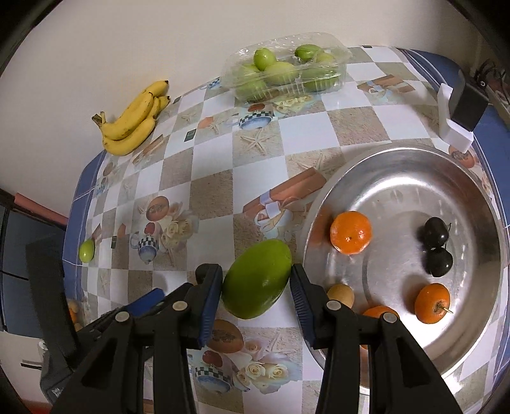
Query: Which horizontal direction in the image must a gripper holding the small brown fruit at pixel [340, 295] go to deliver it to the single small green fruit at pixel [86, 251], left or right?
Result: left
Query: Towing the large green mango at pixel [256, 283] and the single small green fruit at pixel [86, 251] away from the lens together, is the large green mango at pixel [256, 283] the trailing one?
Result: yes
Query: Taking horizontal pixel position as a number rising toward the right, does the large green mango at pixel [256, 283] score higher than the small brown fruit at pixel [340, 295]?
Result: no
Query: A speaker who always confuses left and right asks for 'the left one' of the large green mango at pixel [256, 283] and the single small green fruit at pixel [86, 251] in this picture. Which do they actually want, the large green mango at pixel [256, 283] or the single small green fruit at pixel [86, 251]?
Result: the large green mango
